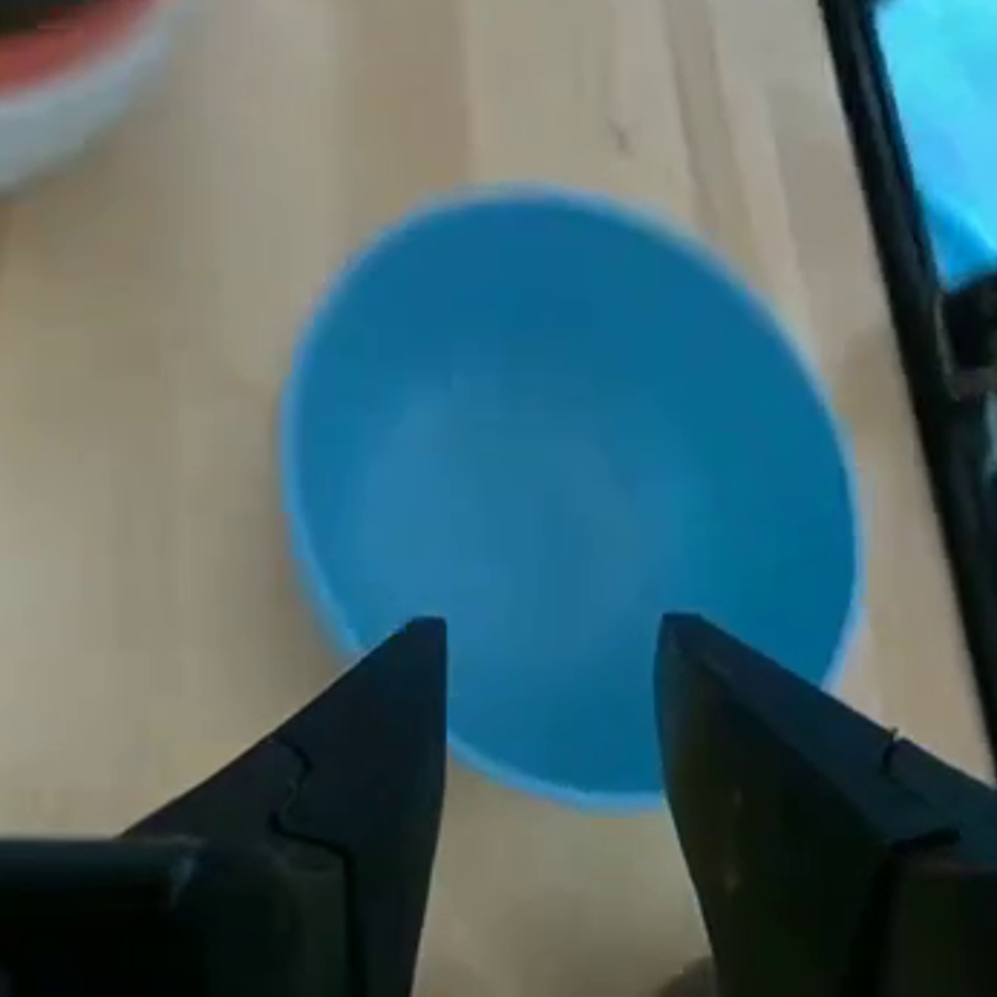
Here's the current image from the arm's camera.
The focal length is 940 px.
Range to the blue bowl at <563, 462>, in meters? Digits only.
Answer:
0.294
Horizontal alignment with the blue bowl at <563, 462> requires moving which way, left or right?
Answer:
right
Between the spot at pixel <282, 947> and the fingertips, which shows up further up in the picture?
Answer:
the fingertips
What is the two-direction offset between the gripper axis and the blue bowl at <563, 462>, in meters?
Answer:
0.021 right and 0.037 down
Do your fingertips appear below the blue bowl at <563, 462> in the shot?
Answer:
yes
